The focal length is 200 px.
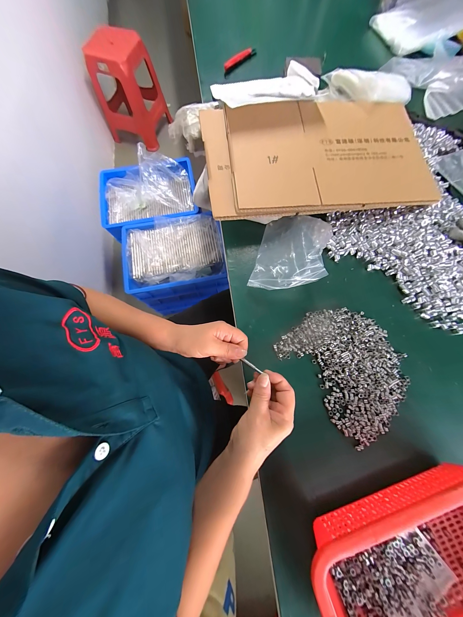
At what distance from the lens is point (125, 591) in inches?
5.60

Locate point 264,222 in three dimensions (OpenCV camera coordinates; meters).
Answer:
(0.073, -0.189, 0.433)

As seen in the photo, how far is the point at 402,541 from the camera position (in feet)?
0.972

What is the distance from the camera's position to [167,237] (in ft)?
2.757

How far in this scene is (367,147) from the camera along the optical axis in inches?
16.69

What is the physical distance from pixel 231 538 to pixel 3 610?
1.145 m

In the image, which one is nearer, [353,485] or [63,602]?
[63,602]

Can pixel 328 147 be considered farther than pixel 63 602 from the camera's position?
Yes

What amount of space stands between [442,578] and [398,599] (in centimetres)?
7.5

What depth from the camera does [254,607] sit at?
89.5cm

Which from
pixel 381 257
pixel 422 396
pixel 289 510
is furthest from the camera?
pixel 381 257

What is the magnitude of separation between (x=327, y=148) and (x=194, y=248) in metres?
0.537

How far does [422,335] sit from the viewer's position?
384 millimetres

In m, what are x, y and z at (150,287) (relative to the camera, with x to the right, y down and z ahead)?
(-0.315, -0.081, 0.769)

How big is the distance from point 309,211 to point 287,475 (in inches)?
18.90

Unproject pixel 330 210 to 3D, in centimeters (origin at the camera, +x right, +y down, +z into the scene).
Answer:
(20.3, -20.2, 40.6)

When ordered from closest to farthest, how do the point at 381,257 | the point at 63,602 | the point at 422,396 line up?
the point at 63,602 → the point at 422,396 → the point at 381,257

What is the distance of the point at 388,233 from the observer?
0.414 m

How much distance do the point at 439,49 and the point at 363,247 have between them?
0.673 metres

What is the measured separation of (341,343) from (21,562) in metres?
0.413

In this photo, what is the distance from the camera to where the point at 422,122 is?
0.498 meters

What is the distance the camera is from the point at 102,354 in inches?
7.78

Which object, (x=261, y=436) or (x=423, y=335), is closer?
(x=261, y=436)
